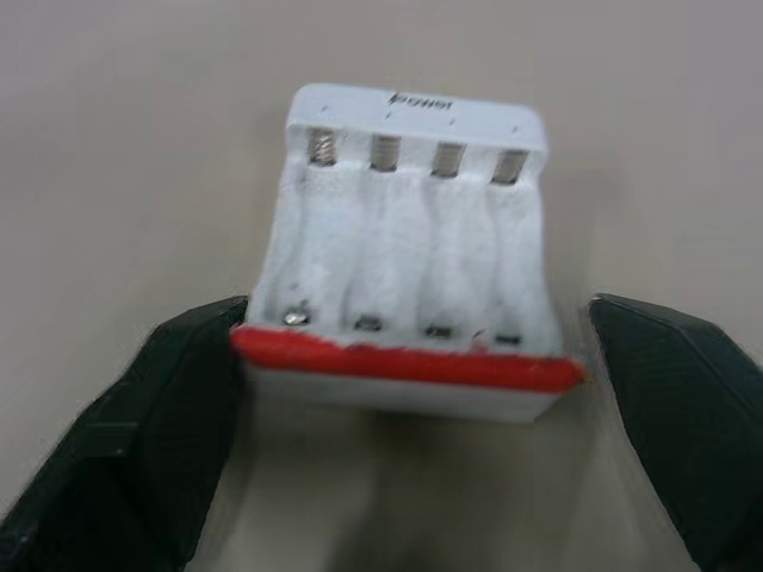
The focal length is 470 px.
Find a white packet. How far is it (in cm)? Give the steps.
Position in the image: (411, 238)
Edge pixels: (401, 411), (430, 94)
Apparent size = √((430 - 401)² + (411 - 94)²) = 318 px
Actual size ≈ 6.6 cm
Depth = focal length · actual size / apparent size = 470 · 6.6 / 318 = 9.8 cm
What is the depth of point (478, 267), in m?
0.093
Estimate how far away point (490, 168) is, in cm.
10.0
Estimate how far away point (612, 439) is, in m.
0.092
